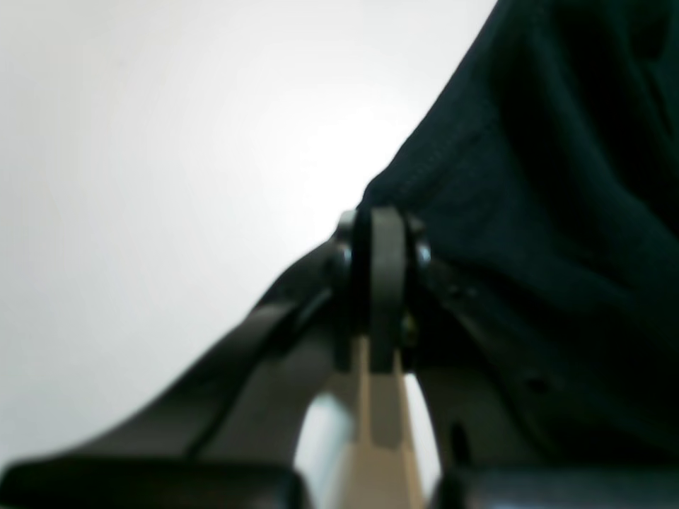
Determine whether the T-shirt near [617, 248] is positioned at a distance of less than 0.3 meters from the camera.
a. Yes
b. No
a

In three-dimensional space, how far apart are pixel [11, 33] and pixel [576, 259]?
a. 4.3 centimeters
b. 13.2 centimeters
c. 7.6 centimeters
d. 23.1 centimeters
d

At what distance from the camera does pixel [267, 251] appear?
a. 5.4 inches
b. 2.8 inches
a

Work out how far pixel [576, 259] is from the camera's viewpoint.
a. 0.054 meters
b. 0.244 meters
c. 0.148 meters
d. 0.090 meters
c

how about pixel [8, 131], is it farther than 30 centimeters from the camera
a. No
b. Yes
a

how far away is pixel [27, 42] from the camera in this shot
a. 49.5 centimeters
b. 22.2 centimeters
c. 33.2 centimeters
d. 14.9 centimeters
d

